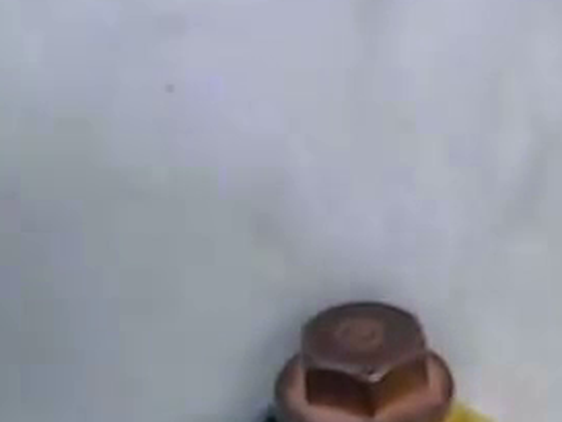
The spot at pixel <106, 311> — depth (centimeters)? Leave out the unit.
13.3

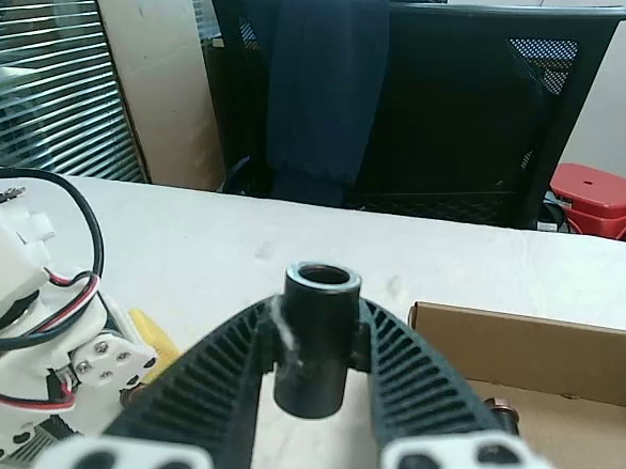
The cardboard box at pixel <537, 349> — depth (centimeters)? Leave out the unit.
27.5

